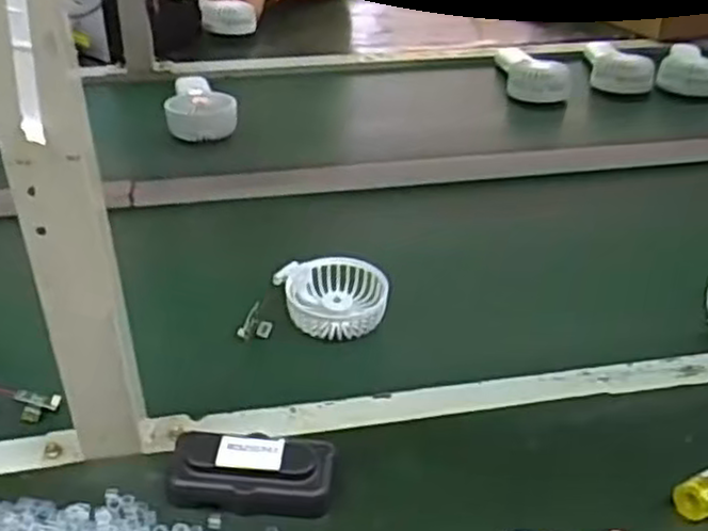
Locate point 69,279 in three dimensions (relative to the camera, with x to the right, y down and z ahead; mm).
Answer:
(-165, 8, 457)

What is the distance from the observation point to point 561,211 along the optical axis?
3.127 feet

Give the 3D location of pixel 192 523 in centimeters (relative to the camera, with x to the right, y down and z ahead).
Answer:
(-10.0, 16.0, 48.8)

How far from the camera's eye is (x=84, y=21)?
1185 mm

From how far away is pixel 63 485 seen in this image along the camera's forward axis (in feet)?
1.688

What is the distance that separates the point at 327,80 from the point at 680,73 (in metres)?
0.522

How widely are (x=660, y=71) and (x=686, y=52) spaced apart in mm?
56

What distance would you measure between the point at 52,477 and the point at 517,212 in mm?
617

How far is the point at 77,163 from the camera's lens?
422mm

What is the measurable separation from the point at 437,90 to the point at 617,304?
428 mm

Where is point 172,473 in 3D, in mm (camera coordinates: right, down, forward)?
(-118, 135, 510)

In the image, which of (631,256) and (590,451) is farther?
(631,256)

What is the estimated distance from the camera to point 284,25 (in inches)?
54.26

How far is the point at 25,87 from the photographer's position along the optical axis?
1.290 ft

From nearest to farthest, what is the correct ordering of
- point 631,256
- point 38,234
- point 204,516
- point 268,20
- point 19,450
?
point 38,234 → point 204,516 → point 19,450 → point 631,256 → point 268,20

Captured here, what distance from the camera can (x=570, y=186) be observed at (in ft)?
3.180

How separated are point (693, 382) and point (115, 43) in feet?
2.991

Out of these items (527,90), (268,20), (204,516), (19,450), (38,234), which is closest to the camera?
(38,234)

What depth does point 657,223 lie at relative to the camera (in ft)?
3.088

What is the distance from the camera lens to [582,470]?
0.539 metres

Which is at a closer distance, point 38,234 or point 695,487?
point 38,234

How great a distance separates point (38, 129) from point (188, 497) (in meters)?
0.243

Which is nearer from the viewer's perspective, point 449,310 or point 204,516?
point 204,516
